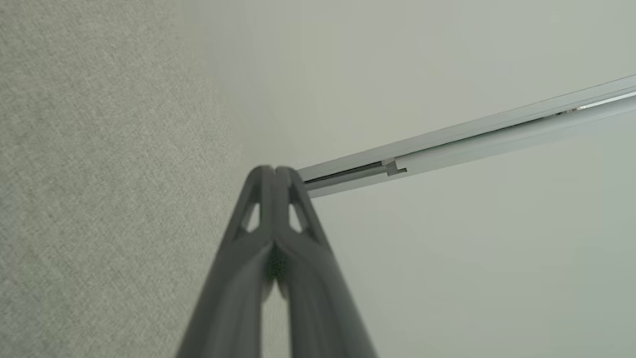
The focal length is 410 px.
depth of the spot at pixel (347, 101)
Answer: Its depth is about 708 millimeters.
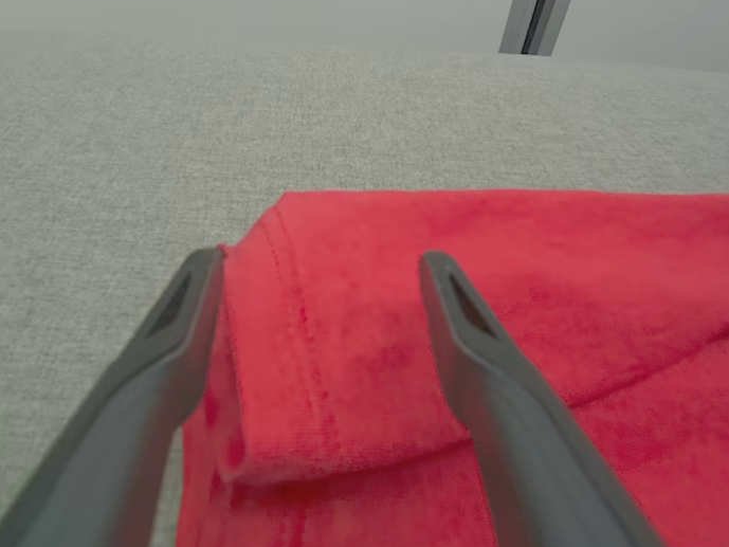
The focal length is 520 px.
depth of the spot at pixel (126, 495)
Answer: Its depth is about 62 millimeters.
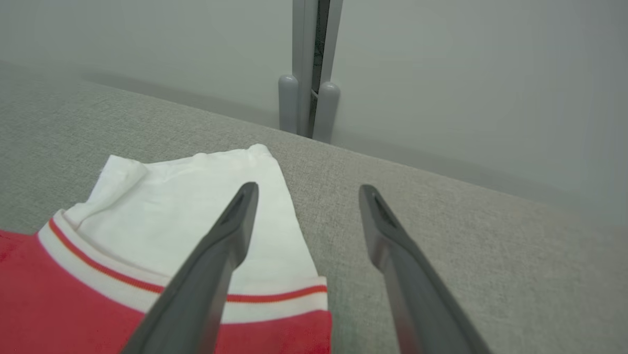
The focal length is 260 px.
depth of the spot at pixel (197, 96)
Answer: Its depth is about 551 millimeters.
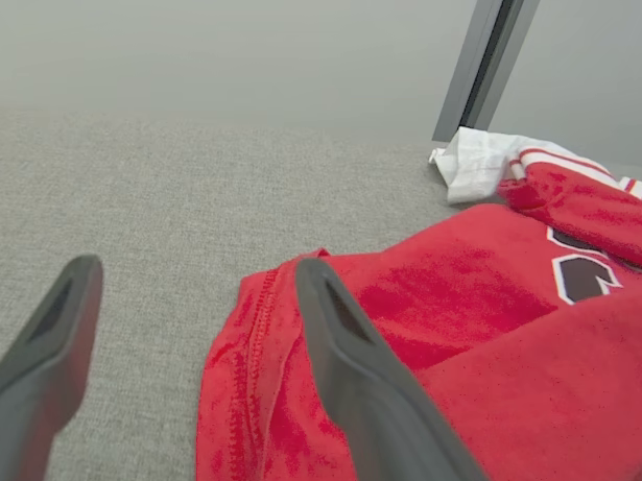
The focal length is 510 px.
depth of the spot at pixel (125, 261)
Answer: Its depth is about 236 millimeters.
